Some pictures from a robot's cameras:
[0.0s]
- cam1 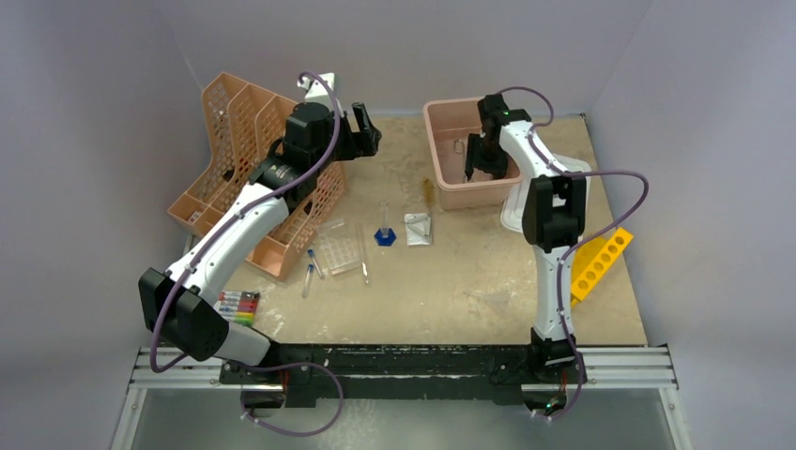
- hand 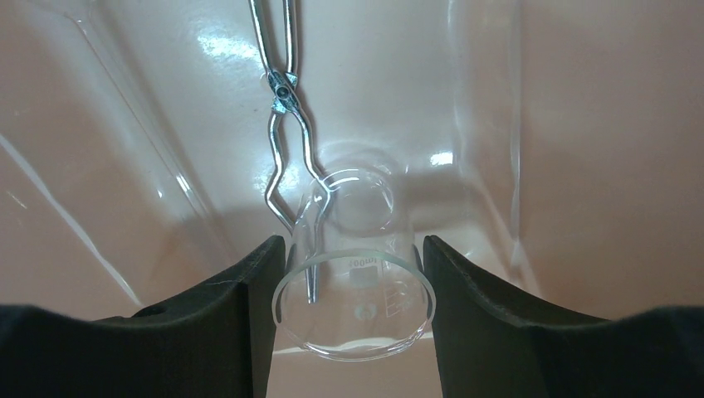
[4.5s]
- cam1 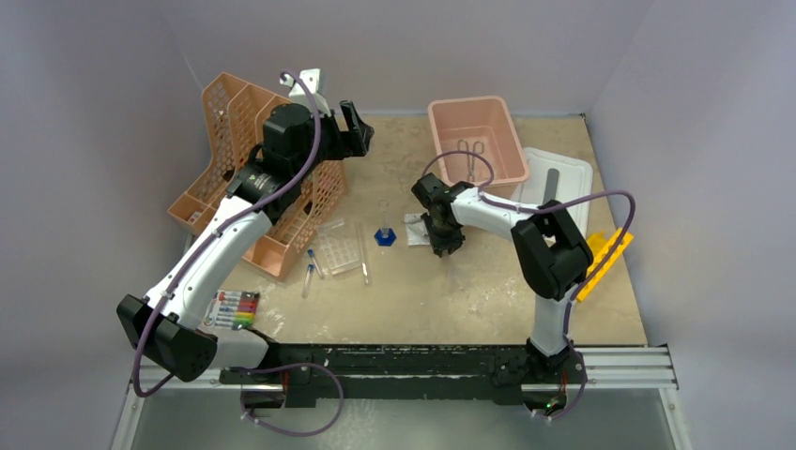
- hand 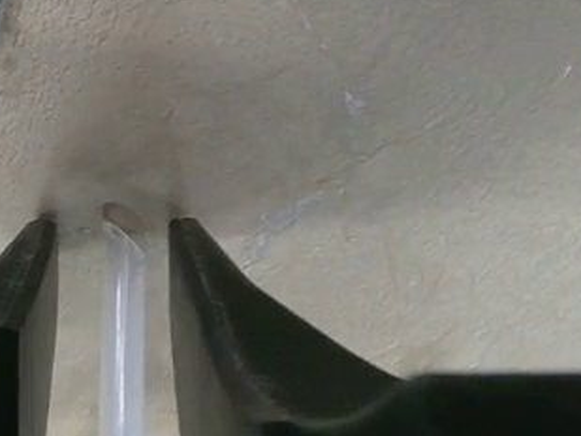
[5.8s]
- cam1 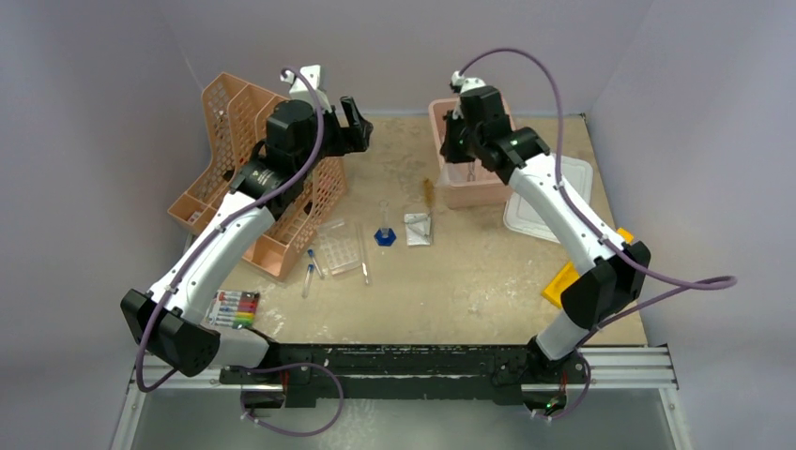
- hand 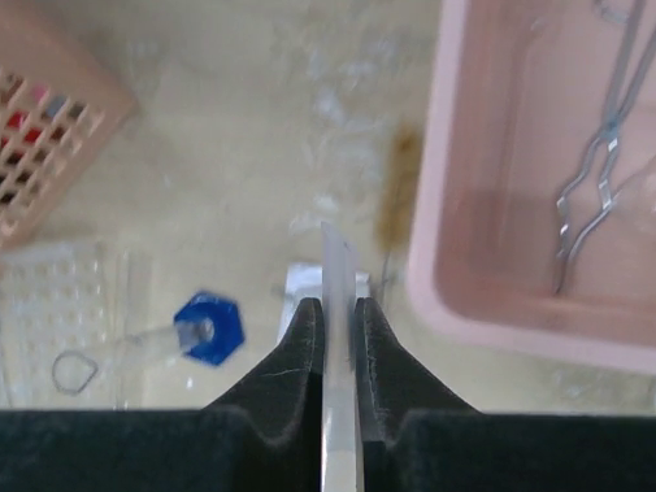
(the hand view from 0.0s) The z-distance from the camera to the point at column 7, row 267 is 0.228 m.
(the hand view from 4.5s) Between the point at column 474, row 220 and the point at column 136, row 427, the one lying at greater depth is the point at column 136, row 427.
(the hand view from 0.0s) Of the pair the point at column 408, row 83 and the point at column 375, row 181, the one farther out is the point at column 375, row 181.
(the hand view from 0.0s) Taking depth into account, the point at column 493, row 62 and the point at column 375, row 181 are 0.073 m apart.
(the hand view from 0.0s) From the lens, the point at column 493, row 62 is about 0.143 m away.
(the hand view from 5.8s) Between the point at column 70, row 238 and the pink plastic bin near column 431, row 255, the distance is 0.324 m.
